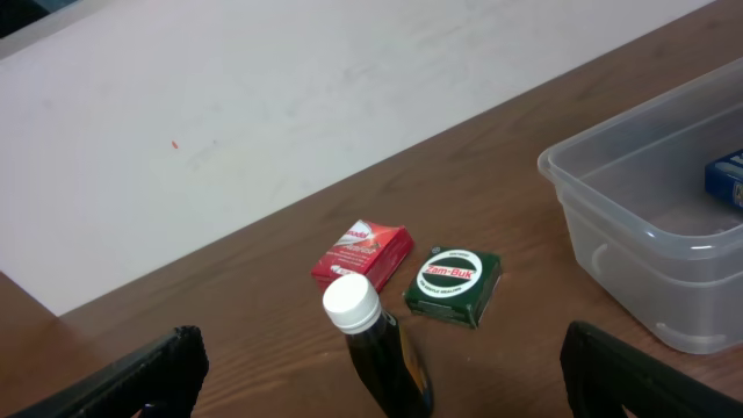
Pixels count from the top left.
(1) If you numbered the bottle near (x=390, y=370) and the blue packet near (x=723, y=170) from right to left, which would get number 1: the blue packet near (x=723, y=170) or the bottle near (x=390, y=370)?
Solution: The blue packet.
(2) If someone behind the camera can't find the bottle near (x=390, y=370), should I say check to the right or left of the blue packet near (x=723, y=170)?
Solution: Left.
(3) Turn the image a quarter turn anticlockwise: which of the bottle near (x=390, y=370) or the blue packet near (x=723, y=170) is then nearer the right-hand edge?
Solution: The bottle.
